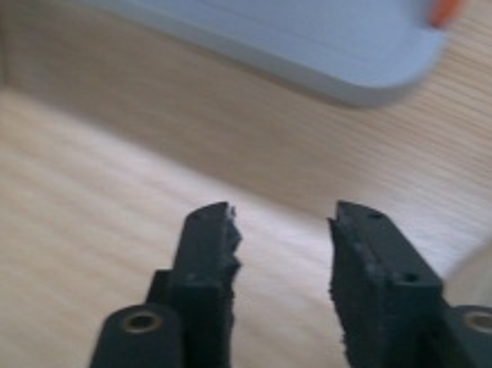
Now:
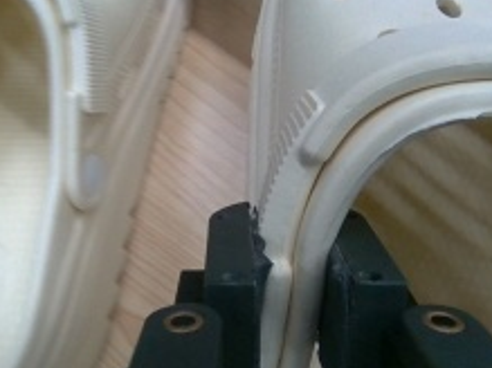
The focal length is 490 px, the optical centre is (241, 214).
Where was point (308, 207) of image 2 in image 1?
moved
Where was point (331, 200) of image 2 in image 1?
moved
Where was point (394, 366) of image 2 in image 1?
on the gripper
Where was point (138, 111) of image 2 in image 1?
out of view
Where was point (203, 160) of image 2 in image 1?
[42, 278]
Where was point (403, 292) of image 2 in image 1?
on the gripper
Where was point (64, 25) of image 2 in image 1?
out of view
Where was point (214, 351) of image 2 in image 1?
on the gripper
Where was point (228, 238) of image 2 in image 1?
on the gripper
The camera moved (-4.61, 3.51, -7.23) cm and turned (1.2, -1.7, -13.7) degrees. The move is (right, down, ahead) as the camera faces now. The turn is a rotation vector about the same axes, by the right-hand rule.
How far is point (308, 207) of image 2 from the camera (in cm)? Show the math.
Match in image 1: it moved, so can't triangulate
Estimated depth ~ 8.8 cm
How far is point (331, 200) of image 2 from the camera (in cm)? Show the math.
Match in image 1: it moved, so can't triangulate
Estimated depth ~ 8.6 cm
